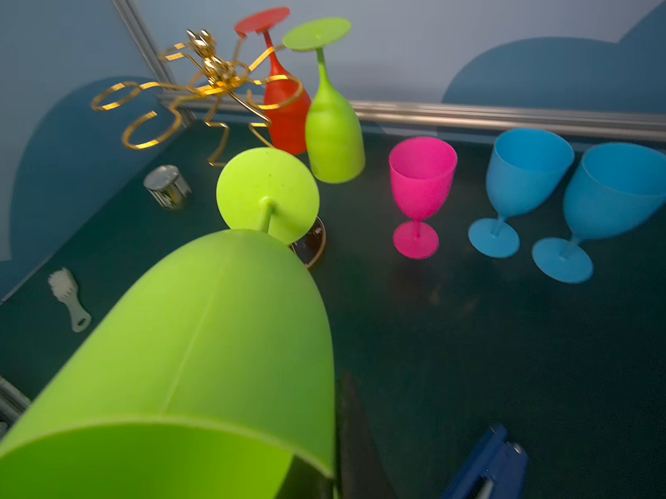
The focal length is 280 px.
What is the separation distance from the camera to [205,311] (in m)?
0.067

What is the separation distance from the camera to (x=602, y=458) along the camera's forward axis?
1.017 ft

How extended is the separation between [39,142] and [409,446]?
2.930 ft

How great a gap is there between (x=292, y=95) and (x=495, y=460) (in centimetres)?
47.9

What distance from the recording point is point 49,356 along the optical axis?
1.570ft

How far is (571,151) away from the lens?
1.080 ft

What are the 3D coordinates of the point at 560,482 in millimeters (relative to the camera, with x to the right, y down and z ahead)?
(229, 219, 305)

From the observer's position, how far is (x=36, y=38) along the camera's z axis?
549mm

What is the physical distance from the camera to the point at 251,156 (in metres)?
0.156

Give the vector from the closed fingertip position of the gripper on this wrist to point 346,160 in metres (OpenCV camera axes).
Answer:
(0.022, -0.158, 0.276)

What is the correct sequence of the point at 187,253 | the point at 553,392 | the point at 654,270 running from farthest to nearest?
the point at 654,270 → the point at 553,392 → the point at 187,253

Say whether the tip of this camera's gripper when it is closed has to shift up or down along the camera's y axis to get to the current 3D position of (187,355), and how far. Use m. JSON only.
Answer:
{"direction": "up", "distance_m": 0.023}

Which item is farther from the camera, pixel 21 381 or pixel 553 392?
pixel 21 381

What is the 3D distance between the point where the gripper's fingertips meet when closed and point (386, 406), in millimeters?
308

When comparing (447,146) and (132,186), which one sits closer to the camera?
(447,146)

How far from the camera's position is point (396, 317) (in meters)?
0.423

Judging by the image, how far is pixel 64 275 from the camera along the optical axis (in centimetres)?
55.6

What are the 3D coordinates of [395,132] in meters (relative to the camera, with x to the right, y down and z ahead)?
(0.150, -0.267, 0.665)

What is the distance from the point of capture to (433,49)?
521mm

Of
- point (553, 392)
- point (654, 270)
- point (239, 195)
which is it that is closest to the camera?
point (239, 195)

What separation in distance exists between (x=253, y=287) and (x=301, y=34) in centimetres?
32.1

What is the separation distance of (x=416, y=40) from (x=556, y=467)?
62.7cm

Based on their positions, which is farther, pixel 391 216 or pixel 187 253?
pixel 391 216

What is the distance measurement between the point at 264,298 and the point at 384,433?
0.342 m

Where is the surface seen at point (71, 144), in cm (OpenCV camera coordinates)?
(-62.7, -23.7, 64.5)

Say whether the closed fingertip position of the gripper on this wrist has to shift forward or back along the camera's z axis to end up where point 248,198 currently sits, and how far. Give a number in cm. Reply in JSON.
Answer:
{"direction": "forward", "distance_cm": 6.7}

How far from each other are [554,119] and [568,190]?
0.238 m
